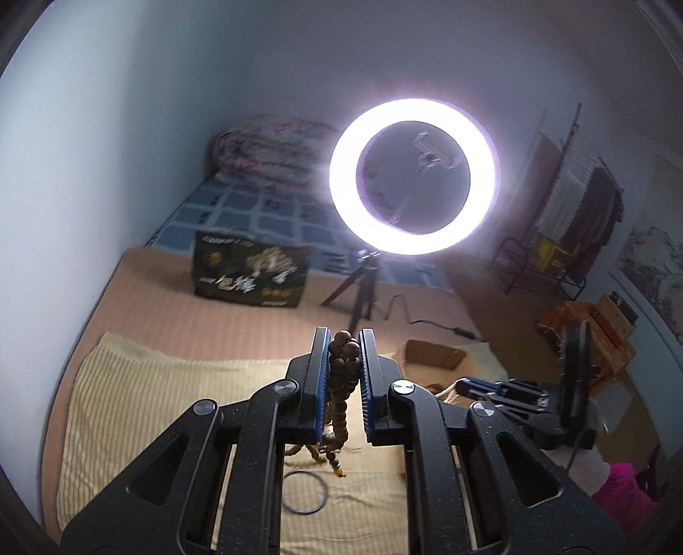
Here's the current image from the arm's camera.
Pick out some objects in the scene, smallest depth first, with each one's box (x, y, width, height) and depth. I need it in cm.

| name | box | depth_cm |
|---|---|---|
| white ring light | [330, 99, 169, 156] | 32.9 |
| black tripod | [321, 250, 59, 86] | 49.1 |
| cardboard box | [394, 339, 73, 54] | 52.6 |
| metal clothes rack | [488, 103, 98, 198] | 225.2 |

